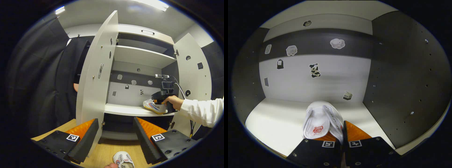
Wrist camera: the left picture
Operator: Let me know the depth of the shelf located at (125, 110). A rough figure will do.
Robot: Approx. 17in.
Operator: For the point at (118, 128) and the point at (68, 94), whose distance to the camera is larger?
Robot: The point at (68, 94).
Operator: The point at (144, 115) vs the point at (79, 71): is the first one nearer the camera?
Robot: Yes.
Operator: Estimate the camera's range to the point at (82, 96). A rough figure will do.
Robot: Approx. 5in.
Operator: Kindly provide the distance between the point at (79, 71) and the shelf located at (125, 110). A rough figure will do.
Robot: Approx. 31in.
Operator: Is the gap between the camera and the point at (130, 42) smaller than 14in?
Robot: No.
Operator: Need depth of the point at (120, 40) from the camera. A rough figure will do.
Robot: Approx. 23in.
